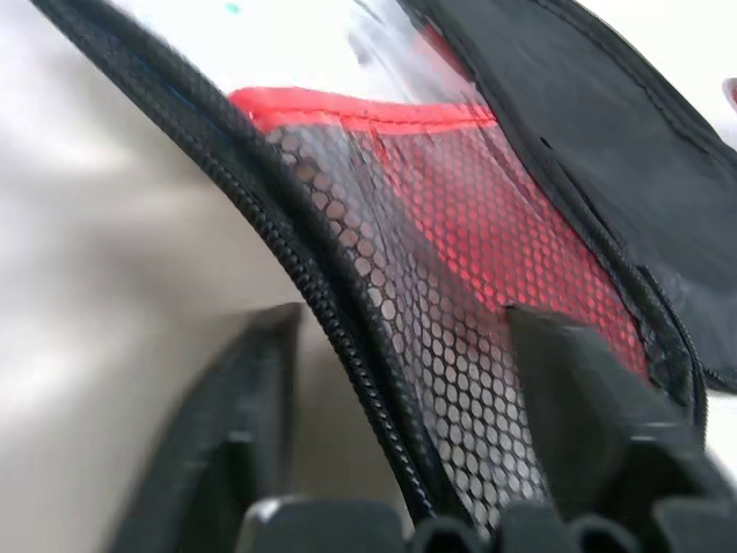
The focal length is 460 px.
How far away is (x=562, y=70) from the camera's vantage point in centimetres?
23.9

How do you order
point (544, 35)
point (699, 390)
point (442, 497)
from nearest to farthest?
1. point (442, 497)
2. point (699, 390)
3. point (544, 35)

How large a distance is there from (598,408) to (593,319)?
7.2cm

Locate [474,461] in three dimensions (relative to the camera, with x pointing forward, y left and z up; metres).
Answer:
(0.088, -0.020, -0.036)

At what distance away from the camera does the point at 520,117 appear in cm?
17.5

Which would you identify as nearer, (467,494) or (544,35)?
(467,494)

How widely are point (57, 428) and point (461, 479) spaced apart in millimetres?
75

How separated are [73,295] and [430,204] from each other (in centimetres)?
8.9

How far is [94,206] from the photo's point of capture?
10.2 centimetres

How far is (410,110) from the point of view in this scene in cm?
14.6

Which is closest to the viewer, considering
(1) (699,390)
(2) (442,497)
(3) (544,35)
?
(2) (442,497)

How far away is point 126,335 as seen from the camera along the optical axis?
9.2 cm

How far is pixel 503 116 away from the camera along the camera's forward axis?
0.172m

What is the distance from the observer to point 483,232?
0.134 m

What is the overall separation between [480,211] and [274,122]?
2.84 inches

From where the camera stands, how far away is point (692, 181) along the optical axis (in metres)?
0.224

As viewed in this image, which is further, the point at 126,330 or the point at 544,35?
the point at 544,35

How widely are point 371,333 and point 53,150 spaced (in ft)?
0.282

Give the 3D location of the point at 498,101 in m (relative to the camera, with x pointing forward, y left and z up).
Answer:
(0.177, -0.051, 0.068)

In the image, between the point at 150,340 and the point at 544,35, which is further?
the point at 544,35

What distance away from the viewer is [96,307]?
93mm

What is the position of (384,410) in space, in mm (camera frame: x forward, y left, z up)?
(77, -3, -23)
